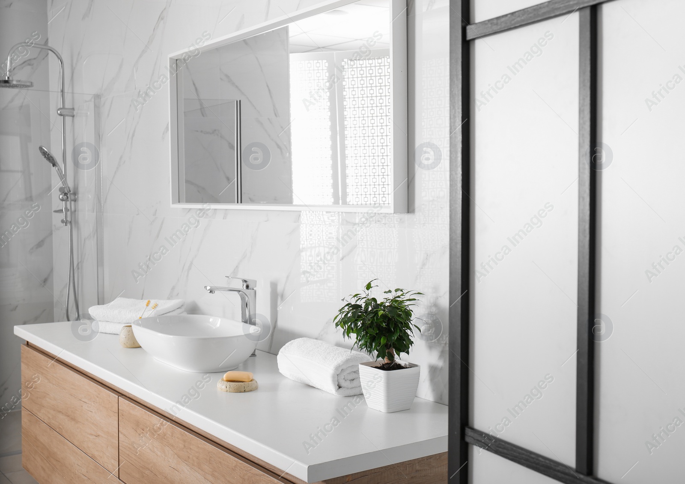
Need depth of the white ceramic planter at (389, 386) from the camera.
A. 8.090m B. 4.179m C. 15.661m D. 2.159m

D. 2.159m

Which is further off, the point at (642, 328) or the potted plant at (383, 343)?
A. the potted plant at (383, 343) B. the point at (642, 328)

A. the potted plant at (383, 343)

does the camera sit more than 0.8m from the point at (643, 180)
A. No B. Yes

B. Yes

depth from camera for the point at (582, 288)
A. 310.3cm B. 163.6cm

B. 163.6cm

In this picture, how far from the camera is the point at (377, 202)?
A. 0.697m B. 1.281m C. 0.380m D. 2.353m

D. 2.353m

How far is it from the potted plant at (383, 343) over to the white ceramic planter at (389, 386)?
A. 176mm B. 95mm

B. 95mm

